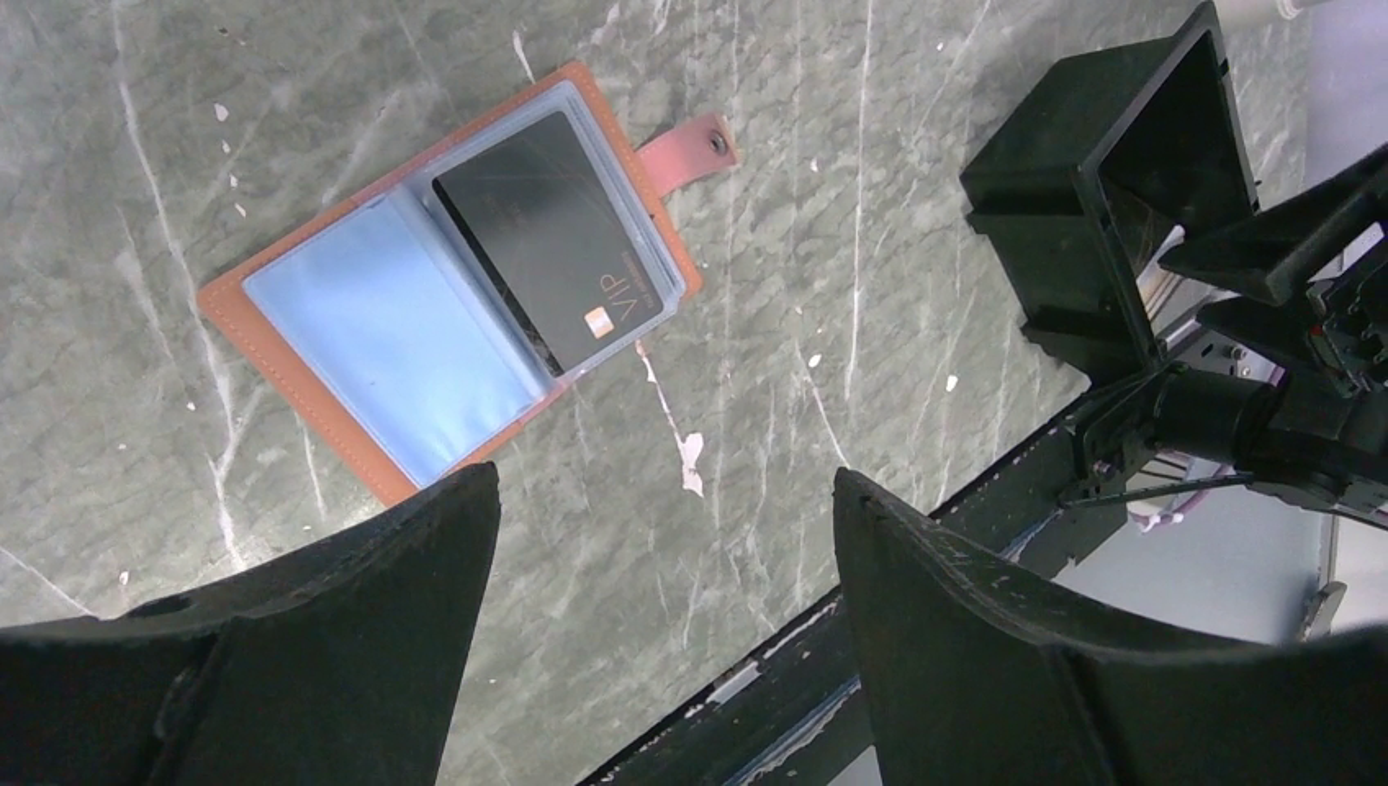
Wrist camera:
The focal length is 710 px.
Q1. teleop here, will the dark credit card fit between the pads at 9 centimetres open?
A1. Yes.

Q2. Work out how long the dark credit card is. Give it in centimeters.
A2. ~8.3 centimetres.

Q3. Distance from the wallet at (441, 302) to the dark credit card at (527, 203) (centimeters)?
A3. ~4.7 centimetres.

